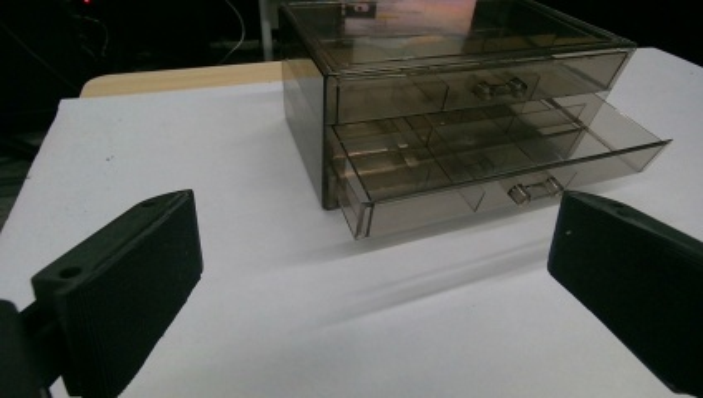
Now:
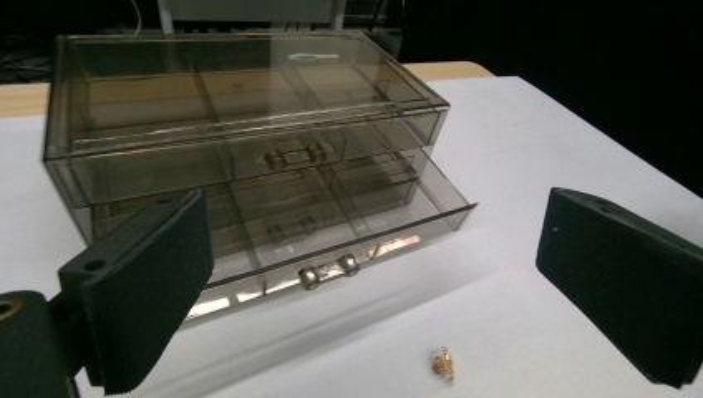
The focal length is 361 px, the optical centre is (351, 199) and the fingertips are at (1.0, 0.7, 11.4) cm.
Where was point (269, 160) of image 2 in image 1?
[477, 92]
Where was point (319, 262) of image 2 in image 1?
[528, 182]
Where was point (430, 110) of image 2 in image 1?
[614, 50]
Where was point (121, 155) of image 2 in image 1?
[373, 77]
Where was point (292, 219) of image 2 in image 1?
[471, 160]
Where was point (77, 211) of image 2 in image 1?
[328, 128]
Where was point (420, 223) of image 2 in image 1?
[616, 153]
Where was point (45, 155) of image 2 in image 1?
[325, 73]
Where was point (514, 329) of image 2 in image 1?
out of view
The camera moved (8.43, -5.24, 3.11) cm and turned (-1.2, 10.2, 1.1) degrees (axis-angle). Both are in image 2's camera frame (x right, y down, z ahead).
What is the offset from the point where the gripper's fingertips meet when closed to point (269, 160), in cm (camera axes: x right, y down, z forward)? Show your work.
In image 1: (477, 92)
Lens distortion: small
With the camera's turn undone = (477, 92) rotated by (1.2, -10.2, -1.1) degrees = (407, 87)
Disparity in x = 407 − 269 = 138 px
Pixels from centre = 407 − 351 = 56 px
Depth = (focal length × move right − pixels from centre × move ahead) / disparity = (361 × 8.43 − 56 × 3.11) / 138 = (3043.23 − 174.16) / 138 = 2869.07 / 138 = 20.8 cm
Right of the camera = (x − centre x) × depth / focal length = (269 − 351) × 20.8 / 361 = -4.7 cm
Down from the camera = (y − centre y) × depth / focal length = (160 − 199) × 20.8 / 361 = -2.2 cm
From the fingertips = (right, down, depth) − fingertips = (-4.7, -2.2, 20.8) − (1.0, 0.7, 11.4) = (-5.7, -2.9, 9.4) cm
Between the fingers? no
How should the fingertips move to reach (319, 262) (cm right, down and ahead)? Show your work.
In image 1: (528, 182)
Lens distortion: small
With the camera's turn undone = (528, 182) rotated by (1.2, -10.2, -1.1) degrees = (454, 173)
Disparity in x = 454 − 319 = 135 px
Pixels from centre = 454 − 351 = 103 px
Depth = (focal length × move right − pixels from centre × move ahead) / disparity = (361 × 8.43 − 103 × 3.11) / 135 = (3043.23 − 320.33) / 135 = 2722.9 / 135 = 20.2 cm
Right of the camera = (x − centre x) × depth / focal length = (319 − 351) × 20.2 / 361 = -1.8 cm
Down from the camera = (y − centre y) × depth / focal length = (262 − 199) × 20.2 / 361 = 3.5 cm
From the fingertips = (right, down, depth) − fingertips = (-1.8, 3.5, 20.2) − (1.0, 0.7, 11.4) = (-2.8, 2.8, 8.8) cm
Between the fingers? no
